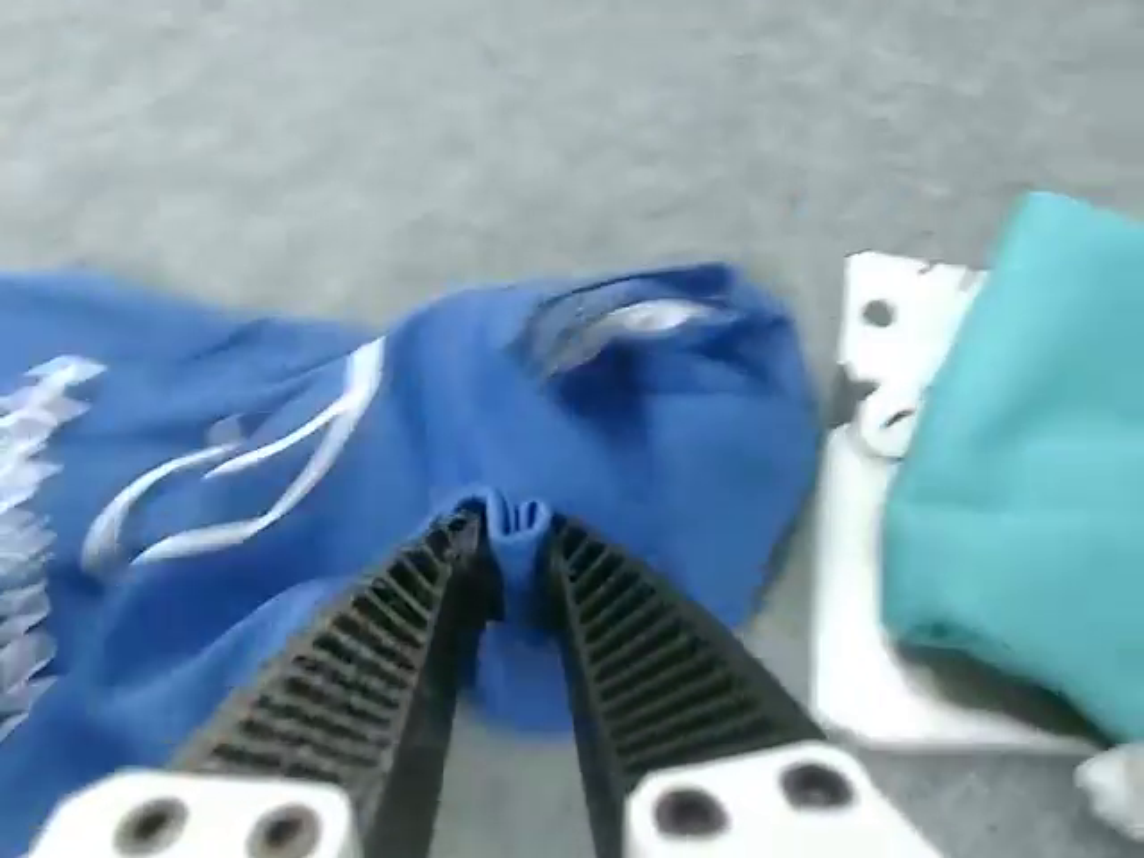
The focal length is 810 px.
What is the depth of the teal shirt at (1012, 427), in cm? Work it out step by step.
Physical span ≈ 13.3 cm
Edge pixels: (1012, 217), (1012, 672)
Span in pixels = 672 − 217 = 455 px
Distance = focal length × physical span ÷ span in pixels = 810 × 13.3 ÷ 455 = 23.7 cm
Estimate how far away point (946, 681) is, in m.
0.223
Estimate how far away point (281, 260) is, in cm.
28.2
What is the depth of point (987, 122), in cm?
27.7
